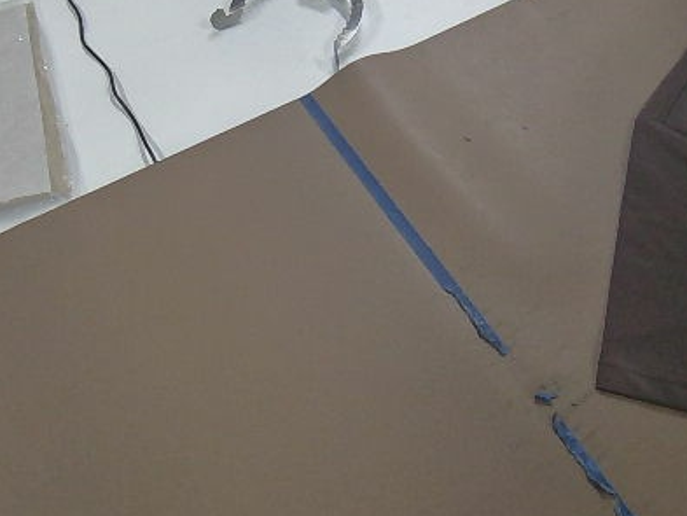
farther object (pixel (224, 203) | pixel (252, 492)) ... Pixel (224, 203).
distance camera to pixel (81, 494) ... 0.467 m.
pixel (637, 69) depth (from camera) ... 0.630 m.
